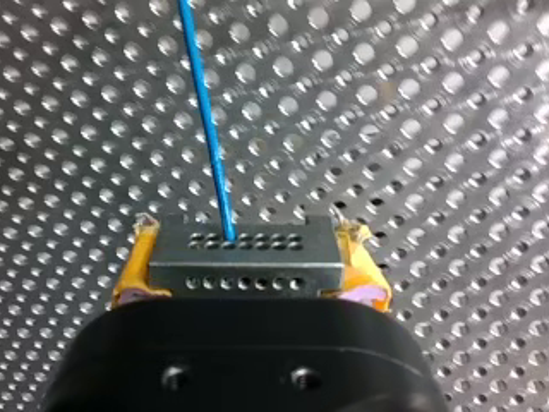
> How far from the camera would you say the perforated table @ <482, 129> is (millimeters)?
About 257 millimeters.
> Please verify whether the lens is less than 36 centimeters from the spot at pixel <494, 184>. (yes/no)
Yes.
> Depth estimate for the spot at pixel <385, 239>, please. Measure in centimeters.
About 29.1 centimeters.
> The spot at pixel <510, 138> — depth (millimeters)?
About 256 millimeters.
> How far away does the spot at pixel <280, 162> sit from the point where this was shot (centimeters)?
About 28.5 centimeters.
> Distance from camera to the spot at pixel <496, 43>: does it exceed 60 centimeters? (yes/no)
No.
